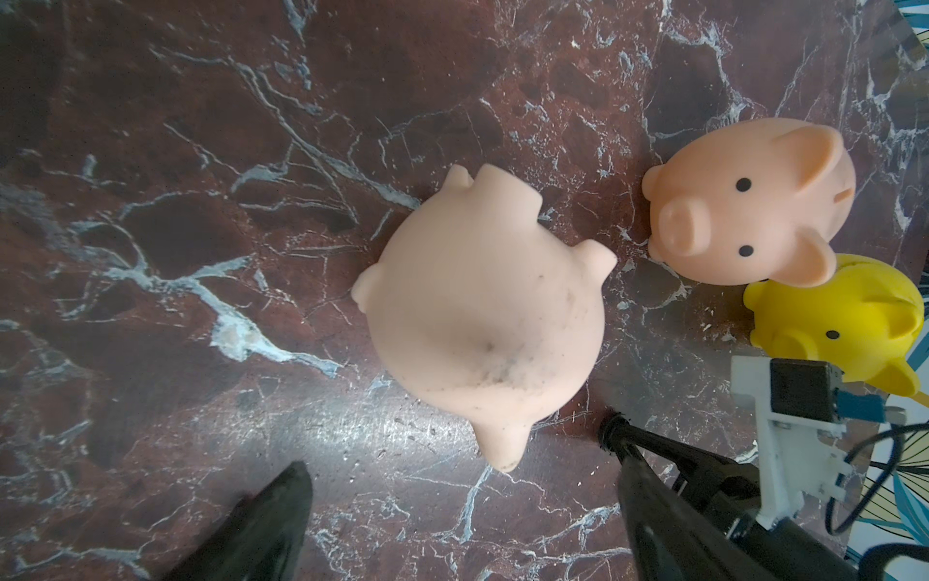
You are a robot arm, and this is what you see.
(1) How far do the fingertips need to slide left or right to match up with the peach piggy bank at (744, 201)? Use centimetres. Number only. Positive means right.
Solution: 16.5
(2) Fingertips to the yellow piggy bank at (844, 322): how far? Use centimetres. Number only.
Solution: 35.6
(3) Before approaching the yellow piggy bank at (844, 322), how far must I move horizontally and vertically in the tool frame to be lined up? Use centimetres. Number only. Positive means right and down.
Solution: (31.2, 5.4)
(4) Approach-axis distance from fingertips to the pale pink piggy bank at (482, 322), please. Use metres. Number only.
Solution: 0.038
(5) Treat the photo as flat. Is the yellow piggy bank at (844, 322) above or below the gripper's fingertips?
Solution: above
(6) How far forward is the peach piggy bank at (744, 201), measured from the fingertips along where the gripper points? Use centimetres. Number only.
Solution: 12.9
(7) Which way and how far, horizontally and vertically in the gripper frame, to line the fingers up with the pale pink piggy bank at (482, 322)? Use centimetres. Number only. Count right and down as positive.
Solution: (0.7, -2.5)
